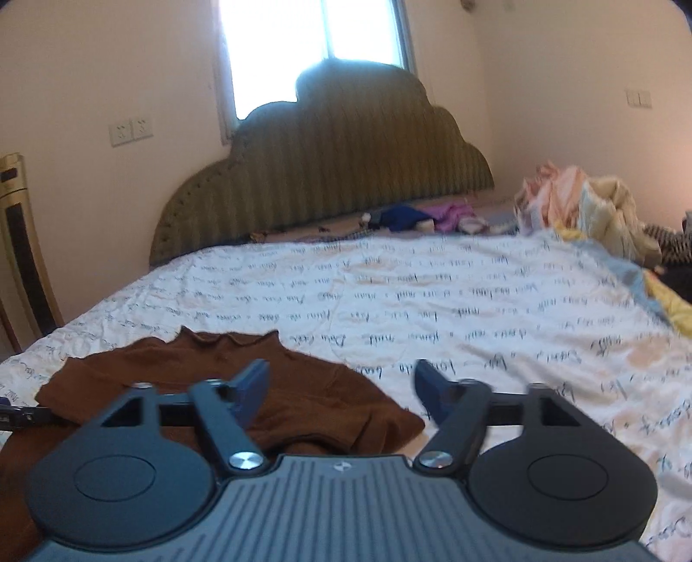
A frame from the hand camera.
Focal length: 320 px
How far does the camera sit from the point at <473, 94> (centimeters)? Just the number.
181.1
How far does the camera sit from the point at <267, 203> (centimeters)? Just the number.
125.4
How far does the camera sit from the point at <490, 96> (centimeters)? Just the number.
183.8
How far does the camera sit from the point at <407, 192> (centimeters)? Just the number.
163.7
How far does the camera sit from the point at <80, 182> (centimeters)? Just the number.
84.5
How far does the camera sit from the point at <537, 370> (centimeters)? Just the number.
28.9
